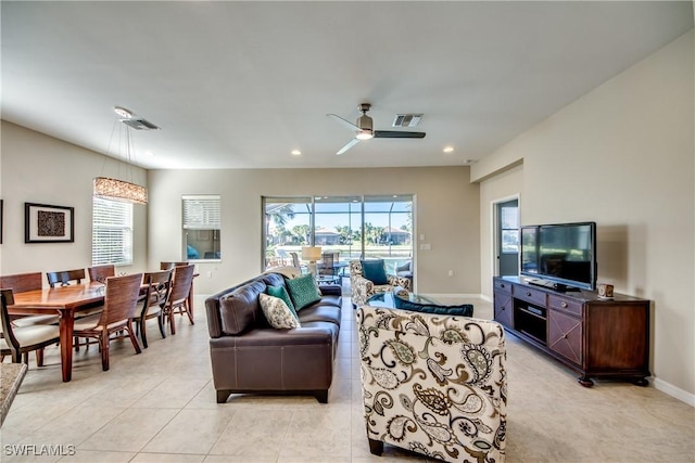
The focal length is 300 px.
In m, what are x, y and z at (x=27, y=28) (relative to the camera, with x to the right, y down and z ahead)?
(-2.31, -1.47, 2.18)

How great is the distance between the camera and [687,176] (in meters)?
2.36

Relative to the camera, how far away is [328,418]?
2.27m

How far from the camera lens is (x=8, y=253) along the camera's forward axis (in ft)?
13.0

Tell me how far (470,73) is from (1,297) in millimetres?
4551

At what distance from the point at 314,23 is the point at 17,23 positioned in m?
2.08

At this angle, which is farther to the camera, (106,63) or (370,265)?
(370,265)

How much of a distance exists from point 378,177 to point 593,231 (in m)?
4.19

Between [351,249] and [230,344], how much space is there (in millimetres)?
4485

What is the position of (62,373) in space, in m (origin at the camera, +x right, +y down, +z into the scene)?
(-2.71, 1.35, 2.87)

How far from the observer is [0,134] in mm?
3863

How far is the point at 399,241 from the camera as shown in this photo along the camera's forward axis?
6.71 m

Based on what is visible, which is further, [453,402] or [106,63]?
[106,63]

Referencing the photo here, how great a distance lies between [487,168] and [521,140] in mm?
1151

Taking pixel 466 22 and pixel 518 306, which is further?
pixel 518 306

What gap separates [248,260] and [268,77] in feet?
14.7

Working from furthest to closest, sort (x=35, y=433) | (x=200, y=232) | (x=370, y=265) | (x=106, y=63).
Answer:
(x=200, y=232) → (x=370, y=265) → (x=106, y=63) → (x=35, y=433)

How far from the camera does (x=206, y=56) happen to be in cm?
254

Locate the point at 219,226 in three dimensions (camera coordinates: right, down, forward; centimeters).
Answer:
(-280, -12, 663)

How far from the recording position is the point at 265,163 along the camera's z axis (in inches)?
240

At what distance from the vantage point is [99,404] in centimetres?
245

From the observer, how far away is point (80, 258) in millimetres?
4996

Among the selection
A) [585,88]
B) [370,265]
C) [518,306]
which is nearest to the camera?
[585,88]
